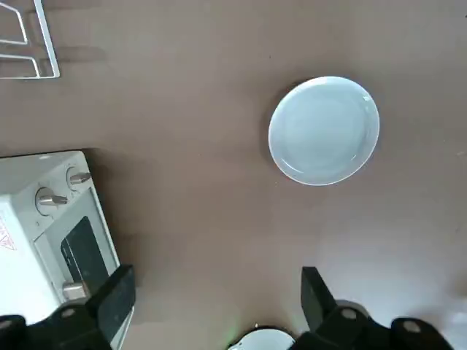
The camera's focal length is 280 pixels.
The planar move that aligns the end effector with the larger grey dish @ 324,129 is 155 mm right and 93 mm up.
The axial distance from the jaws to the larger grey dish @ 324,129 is 344 mm.
